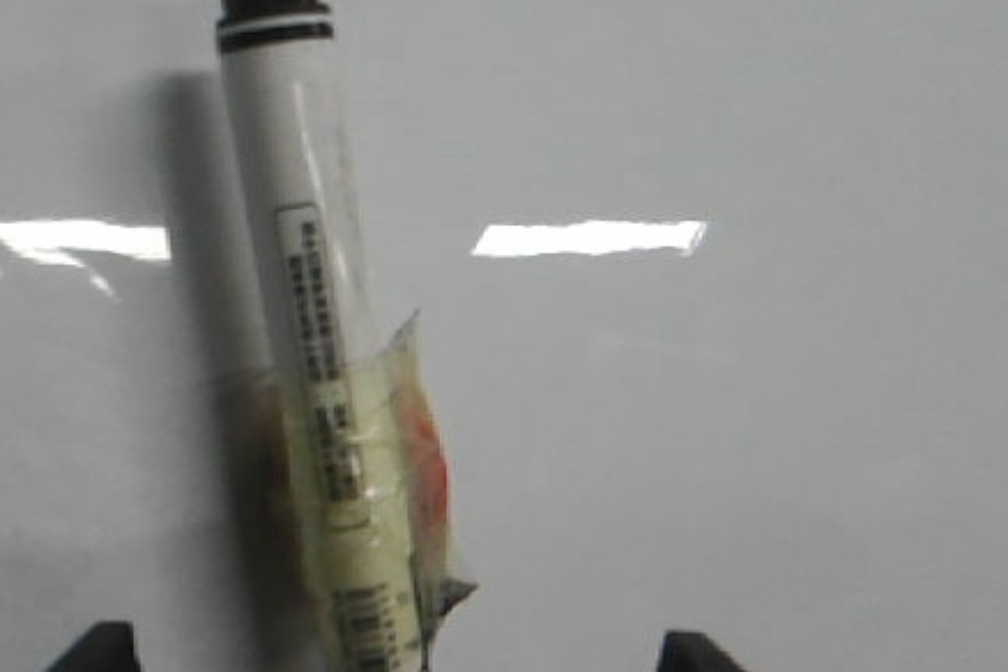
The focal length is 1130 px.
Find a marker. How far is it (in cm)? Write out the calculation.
Pixel: (277, 51)
Edges: (291, 463), (402, 445)
Size in the image = √((402 - 291)² + (463 - 445)²) = 112 px
Physical size ≈ 1.6 cm
Depth = focal length · physical size / size in the image = 1130 · 1.6 / 112 = 16.1 cm
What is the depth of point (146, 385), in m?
0.16
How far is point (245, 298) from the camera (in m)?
0.17
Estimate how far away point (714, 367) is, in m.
0.21
